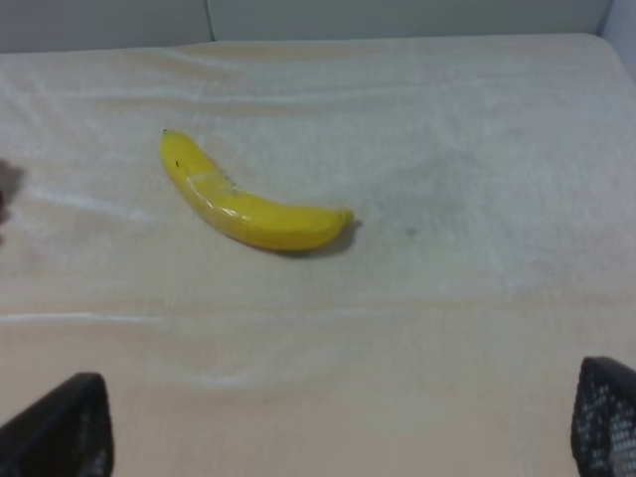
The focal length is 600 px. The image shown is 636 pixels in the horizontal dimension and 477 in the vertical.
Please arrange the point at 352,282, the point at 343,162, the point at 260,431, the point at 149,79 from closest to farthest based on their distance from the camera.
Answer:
the point at 260,431 → the point at 352,282 → the point at 343,162 → the point at 149,79

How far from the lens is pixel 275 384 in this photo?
1.247 feet

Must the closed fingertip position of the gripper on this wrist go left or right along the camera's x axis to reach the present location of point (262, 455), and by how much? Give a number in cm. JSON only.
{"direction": "left", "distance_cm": 3.5}

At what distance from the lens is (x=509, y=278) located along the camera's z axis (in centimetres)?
43.5

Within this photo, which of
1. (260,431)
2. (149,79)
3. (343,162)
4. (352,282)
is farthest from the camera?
(149,79)

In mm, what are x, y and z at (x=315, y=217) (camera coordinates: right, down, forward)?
(0, -19, 441)

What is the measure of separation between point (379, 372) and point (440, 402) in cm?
4.2

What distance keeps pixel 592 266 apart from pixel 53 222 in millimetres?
412

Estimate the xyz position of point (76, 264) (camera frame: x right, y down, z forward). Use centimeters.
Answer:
(-17.7, 1.6, 44.7)

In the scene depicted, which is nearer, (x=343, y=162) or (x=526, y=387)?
(x=526, y=387)

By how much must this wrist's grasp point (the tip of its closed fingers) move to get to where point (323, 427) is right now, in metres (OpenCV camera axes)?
(0.000, 0.080, 0.240)

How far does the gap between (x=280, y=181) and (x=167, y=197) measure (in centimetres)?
9.5

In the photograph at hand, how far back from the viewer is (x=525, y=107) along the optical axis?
57.5 cm

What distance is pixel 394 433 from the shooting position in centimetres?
35.6

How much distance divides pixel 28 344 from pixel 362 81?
0.390 m

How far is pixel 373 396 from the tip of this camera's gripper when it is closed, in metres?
0.263

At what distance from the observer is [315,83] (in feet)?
1.992

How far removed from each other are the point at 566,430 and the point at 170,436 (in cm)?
23.4

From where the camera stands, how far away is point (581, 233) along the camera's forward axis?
0.464 metres

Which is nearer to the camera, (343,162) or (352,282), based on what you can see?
(352,282)

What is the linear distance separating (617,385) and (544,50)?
618 millimetres

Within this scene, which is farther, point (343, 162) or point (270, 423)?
point (343, 162)

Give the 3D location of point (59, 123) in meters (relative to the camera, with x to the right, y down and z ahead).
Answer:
(-0.235, -0.109, 0.555)

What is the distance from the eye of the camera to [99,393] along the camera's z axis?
0.373ft

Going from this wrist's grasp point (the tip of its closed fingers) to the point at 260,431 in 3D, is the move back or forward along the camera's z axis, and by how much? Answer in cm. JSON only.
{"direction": "forward", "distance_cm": 23.9}

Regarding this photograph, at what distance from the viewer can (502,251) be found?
0.452 meters

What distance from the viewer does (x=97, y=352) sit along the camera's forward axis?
397 millimetres
